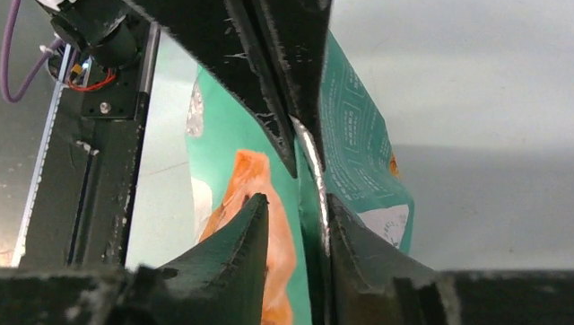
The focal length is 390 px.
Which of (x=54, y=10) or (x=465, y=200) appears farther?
(x=465, y=200)

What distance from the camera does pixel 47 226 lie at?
1.548 ft

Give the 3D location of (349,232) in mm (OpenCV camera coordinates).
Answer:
(16, 18, 102)

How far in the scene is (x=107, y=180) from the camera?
0.49 m

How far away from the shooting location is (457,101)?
0.51m

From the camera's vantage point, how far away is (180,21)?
0.09 metres

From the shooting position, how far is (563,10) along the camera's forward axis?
546 millimetres

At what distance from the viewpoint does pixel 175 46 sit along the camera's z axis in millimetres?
550

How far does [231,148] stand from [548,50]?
0.51 metres

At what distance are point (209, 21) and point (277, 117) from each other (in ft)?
0.13

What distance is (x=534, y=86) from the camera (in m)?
0.51

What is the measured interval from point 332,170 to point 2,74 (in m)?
0.55

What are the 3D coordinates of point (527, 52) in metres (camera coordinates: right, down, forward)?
(0.337, -0.154, 0.527)

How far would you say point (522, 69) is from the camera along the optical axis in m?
0.52

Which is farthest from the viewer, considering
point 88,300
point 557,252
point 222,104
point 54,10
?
point 557,252

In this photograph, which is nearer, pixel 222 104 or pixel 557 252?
pixel 222 104

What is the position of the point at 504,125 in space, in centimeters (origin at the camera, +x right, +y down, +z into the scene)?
(28.4, -4.9, 49.5)

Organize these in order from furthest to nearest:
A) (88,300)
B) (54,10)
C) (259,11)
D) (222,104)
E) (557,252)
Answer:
(557,252)
(54,10)
(222,104)
(259,11)
(88,300)

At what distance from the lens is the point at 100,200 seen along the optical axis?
481mm

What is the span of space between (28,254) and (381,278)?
0.52 meters

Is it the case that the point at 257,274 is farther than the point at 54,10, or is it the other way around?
the point at 54,10

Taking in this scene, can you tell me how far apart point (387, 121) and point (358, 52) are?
111mm

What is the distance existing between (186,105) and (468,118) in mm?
373
